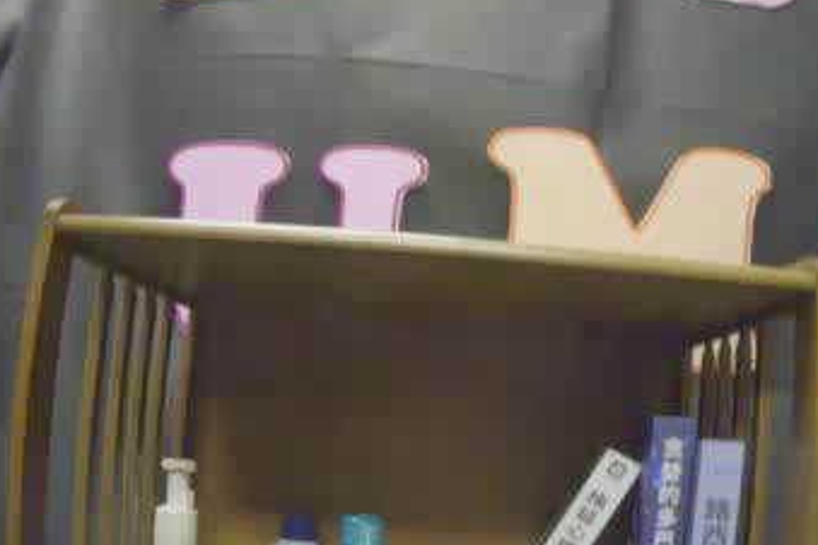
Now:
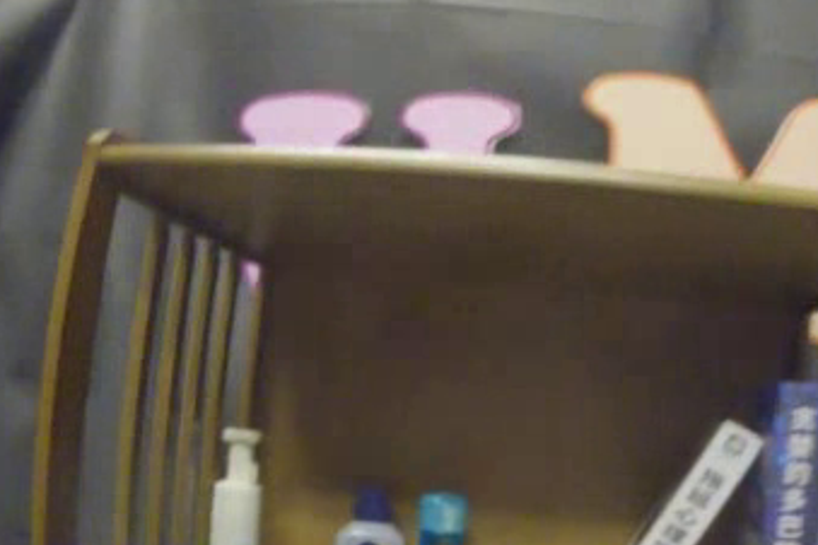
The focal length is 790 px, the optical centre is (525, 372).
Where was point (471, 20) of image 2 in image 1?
[384, 73]
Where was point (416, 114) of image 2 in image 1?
[332, 165]
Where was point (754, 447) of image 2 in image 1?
[632, 472]
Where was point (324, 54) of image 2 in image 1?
[247, 104]
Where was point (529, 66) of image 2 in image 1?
[437, 118]
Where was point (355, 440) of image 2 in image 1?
[279, 466]
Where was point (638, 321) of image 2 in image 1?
[532, 357]
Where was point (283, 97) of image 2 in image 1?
[208, 147]
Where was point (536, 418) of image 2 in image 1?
[442, 445]
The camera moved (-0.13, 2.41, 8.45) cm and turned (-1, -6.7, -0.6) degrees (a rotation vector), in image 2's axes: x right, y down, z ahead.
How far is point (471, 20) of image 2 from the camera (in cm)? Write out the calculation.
In image 1: (384, 73)
Lens distortion: too large to triangulate
Estimated depth ≈ 82.8 cm
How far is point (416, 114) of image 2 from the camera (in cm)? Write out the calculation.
In image 1: (332, 165)
Lens distortion: too large to triangulate
Estimated depth ≈ 81.4 cm
